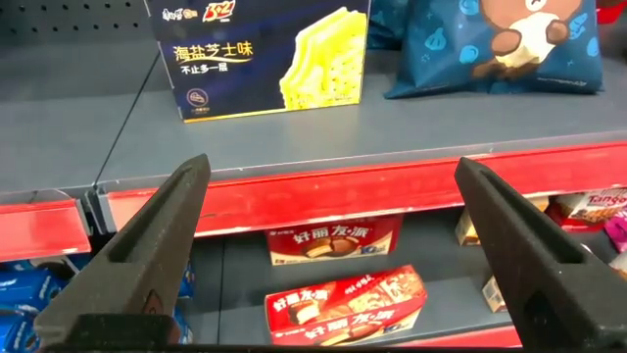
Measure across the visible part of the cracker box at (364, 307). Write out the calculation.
Actual span: about 23.9 cm
Opposite edges: (270, 328), (426, 294)
Span in the image = sqrt((426 - 270)^2 + (328 - 294)^2) = 160 px
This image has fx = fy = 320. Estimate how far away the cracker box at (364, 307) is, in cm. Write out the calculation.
Distance = focal length * actual span / span in the image = 320 * 23.9 / 160 = 47.8 cm
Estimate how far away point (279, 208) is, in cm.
24.1
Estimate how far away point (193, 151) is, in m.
0.253
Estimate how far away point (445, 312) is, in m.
0.573
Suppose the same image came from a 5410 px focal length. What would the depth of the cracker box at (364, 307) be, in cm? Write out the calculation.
Distance = focal length * actual span / span in the image = 5410 * 23.9 / 160 = 808.1 cm
